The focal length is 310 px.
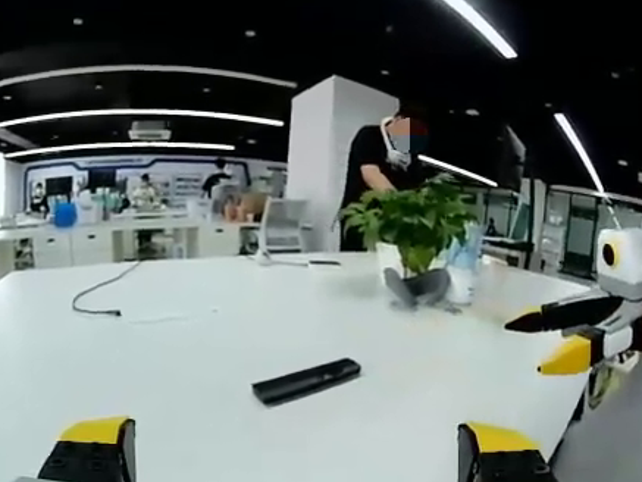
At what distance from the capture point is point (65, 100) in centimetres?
294.1

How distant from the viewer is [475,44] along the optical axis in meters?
2.241

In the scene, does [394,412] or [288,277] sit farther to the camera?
[288,277]

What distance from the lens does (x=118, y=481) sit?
0.051 metres

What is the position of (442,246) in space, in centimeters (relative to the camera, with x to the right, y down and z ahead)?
(31.2, 0.8, 75.1)

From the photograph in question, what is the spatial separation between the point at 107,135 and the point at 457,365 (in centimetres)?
569.6

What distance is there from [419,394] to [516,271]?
127.6 centimetres

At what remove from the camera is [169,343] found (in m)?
0.428

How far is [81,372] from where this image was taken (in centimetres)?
29.5

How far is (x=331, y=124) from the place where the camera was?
10.583 ft

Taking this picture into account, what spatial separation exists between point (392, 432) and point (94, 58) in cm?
399.2

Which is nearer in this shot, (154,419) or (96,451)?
(96,451)

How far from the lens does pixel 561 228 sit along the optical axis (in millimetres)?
4787

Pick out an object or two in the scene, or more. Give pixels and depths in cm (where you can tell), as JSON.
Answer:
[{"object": "dark cable", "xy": [91, 312]}, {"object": "white bench", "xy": [35, 376]}, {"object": "black remote", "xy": [306, 382], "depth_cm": 34.8}, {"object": "potted plant", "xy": [419, 238], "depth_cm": 76.4}]

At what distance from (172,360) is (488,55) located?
3.367 m

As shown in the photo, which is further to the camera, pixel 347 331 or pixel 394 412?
pixel 347 331

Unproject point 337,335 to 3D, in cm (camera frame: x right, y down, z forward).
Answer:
(2.9, 16.3, 51.9)

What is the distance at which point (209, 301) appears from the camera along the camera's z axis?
0.637 metres
